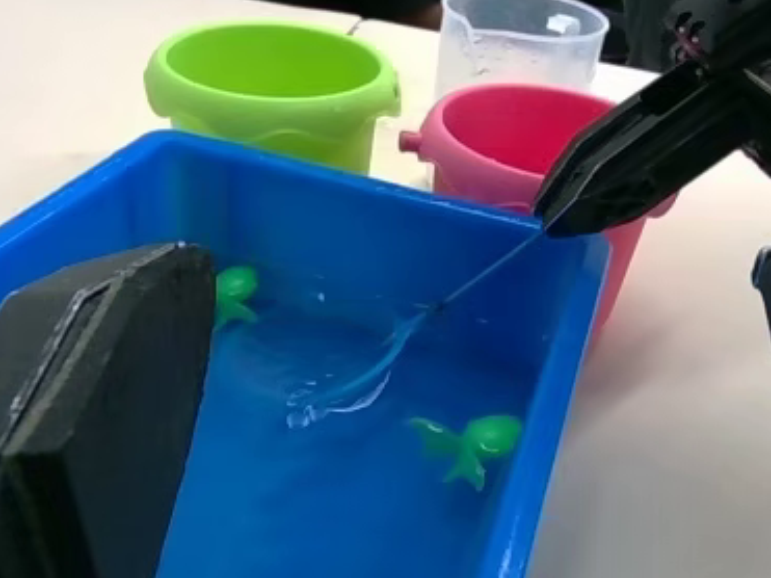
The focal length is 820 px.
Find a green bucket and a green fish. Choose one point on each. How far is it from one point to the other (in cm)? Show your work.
Green bucket: pixel (264, 67), depth ≈ 41.5 cm
Green fish: pixel (237, 283), depth ≈ 33.3 cm
Offset across the image ≈ 11.4 cm
Depth offset = 41.5 − 33.3 = 8.2 cm
Straight-line distance = √(offset across the image² + depth offset²) = √(11.4² + 8.2²) = 14.0 cm
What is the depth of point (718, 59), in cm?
23.6
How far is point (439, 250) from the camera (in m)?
0.301
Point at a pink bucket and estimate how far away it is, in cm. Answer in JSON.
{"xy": [518, 134], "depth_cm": 39.4}
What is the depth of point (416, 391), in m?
0.306
